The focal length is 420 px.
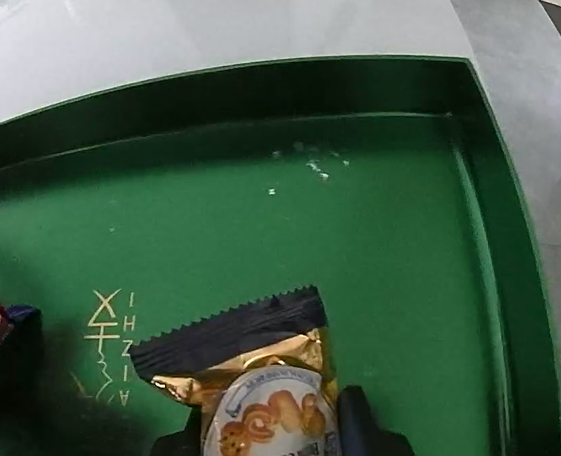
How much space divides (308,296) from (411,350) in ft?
0.139

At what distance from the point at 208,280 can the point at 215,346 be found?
4.5 cm

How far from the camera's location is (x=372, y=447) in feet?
0.260

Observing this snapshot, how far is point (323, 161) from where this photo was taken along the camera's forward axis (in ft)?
0.520

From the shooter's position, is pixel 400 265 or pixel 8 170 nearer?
pixel 400 265

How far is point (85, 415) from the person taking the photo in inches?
4.81

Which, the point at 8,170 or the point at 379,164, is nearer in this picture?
the point at 379,164

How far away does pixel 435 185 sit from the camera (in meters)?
0.147

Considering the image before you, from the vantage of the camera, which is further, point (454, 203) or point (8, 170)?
point (8, 170)

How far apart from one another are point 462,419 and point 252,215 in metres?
0.101

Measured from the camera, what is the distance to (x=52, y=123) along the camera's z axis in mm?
160

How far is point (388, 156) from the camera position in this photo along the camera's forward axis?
15.6cm

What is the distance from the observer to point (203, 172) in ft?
0.532

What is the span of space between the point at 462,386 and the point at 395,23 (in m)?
0.188

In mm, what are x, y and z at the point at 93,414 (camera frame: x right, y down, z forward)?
(-66, 63, 122)

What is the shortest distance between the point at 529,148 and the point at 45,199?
1.251m

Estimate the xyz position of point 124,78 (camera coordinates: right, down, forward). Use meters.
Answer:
(-0.085, -0.085, 0.208)

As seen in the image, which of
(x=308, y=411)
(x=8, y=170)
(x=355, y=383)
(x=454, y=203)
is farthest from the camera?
(x=8, y=170)

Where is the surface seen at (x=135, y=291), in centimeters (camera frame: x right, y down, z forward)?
(-5.3, 2.2, 14.2)

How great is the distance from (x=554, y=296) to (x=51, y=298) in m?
1.048

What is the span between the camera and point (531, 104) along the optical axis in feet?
3.769

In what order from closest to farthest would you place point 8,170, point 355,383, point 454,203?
point 355,383 → point 454,203 → point 8,170

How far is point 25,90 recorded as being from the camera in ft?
0.733
